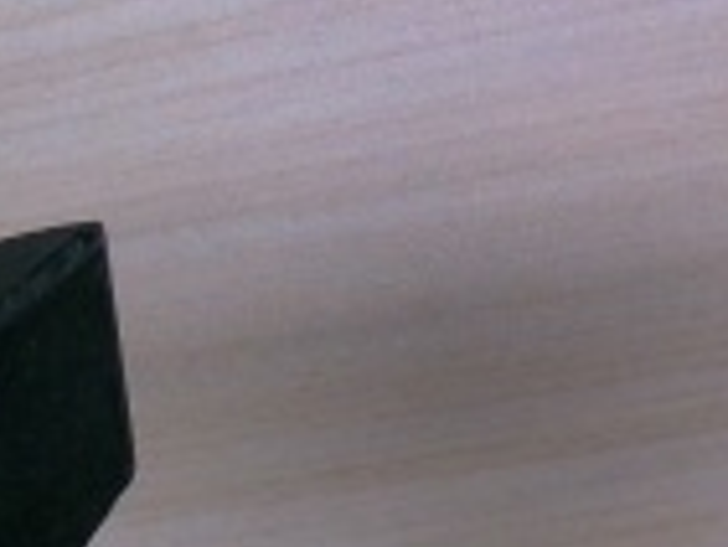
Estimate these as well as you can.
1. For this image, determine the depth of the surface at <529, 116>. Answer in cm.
About 16.1 centimetres
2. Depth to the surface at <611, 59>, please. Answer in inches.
About 6.3 inches
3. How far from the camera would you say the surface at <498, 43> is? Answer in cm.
About 16.3 centimetres
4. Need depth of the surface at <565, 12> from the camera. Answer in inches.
About 6.4 inches
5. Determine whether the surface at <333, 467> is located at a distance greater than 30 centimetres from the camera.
No
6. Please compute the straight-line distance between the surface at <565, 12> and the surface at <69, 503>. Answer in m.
About 0.104 metres
